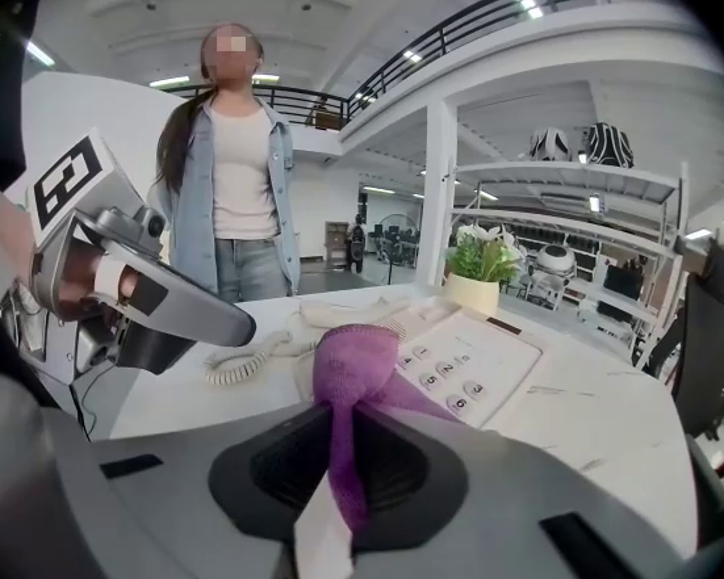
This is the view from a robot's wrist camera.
Between the cloth seen at (356, 363) and the keypad seen at (460, 360), the greater distance from the camera belongs to the keypad.
In this image, the depth of the spot at (322, 137) is roughly 3356 millimeters.
Of the spot at (467, 296) and the spot at (314, 437), the one farther from the camera is the spot at (467, 296).
From where the picture was taken, the spot at (421, 257) is about 2252 millimeters away.
As the crow flies, the keypad seen at (460, 360) to the cloth seen at (356, 363) is 104 millimeters.
Between the spot at (432, 225) and the spot at (465, 345), the greater distance from the camera belongs to the spot at (432, 225).
